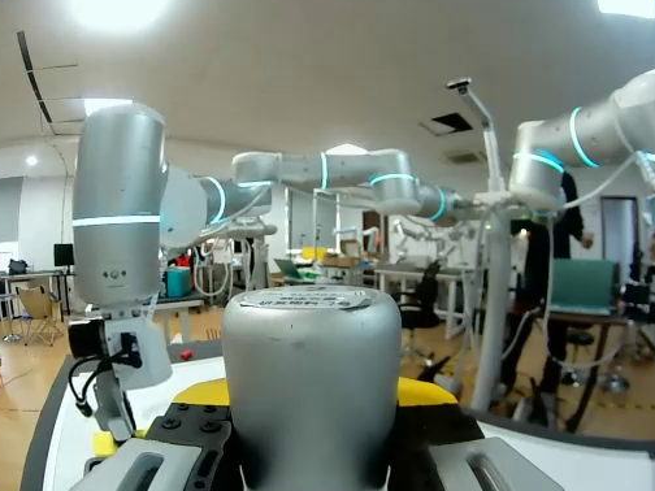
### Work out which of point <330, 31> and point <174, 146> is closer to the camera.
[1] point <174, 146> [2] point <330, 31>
[2] point <330, 31>

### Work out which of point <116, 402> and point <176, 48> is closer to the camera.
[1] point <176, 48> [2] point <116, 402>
[2] point <116, 402>

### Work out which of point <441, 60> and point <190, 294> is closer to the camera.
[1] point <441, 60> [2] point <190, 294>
[2] point <190, 294>

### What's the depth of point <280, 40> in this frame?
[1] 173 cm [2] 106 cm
[1] 173 cm

